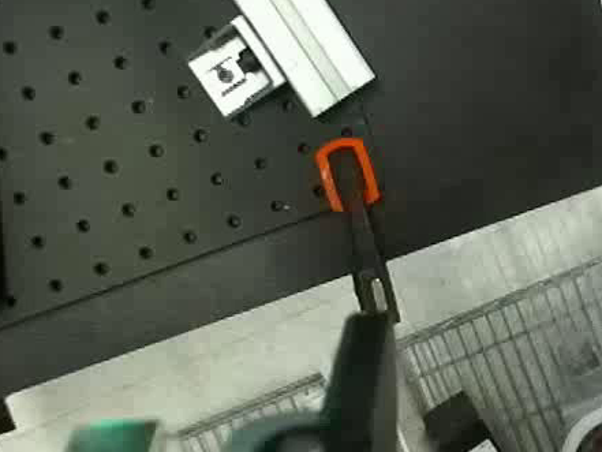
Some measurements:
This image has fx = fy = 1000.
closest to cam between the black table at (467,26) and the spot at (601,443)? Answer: black table at (467,26)
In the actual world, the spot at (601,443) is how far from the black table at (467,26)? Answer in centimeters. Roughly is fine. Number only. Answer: 70
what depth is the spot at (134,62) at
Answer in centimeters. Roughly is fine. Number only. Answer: 57
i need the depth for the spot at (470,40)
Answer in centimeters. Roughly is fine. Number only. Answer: 56
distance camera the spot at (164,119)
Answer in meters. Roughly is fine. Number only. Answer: 0.58
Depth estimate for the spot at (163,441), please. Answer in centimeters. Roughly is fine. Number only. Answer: 12
